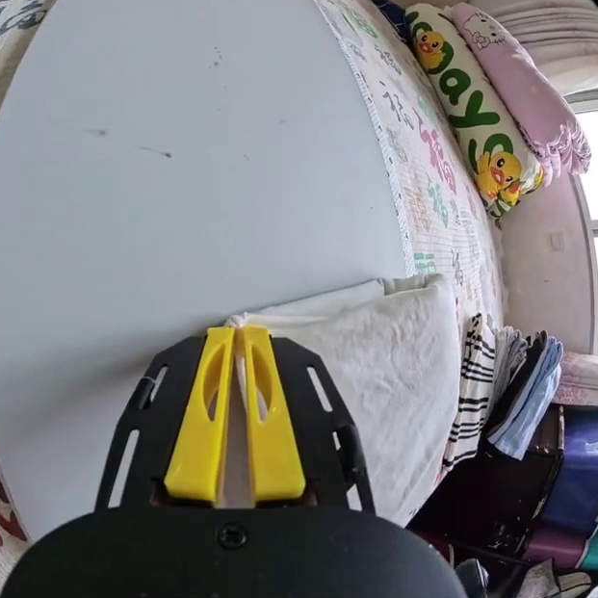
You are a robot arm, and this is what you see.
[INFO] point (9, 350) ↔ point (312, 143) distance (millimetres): 315
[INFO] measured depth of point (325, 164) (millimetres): 276
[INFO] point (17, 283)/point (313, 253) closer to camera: point (17, 283)
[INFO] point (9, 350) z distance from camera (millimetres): 88
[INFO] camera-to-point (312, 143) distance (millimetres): 268
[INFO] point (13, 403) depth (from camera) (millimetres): 84
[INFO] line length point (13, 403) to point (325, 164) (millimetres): 334
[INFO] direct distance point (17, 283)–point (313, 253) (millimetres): 226
